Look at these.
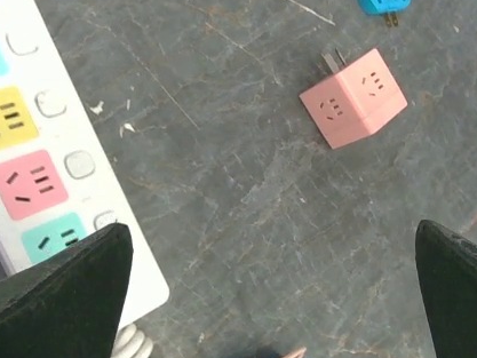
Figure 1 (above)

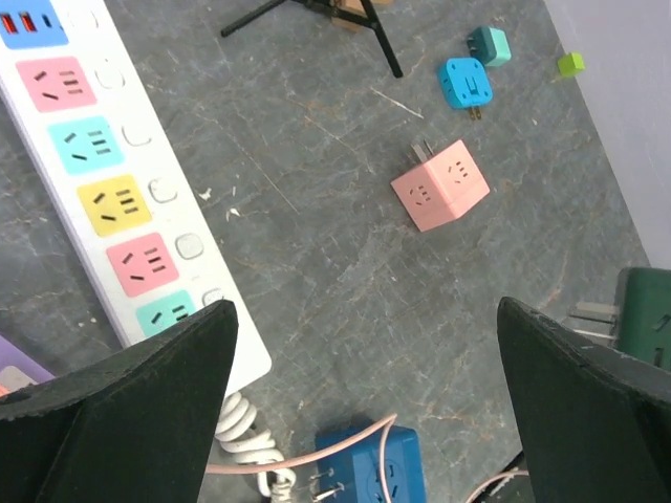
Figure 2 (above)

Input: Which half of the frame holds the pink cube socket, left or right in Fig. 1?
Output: Right.
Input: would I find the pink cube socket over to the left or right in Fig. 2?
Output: Right.
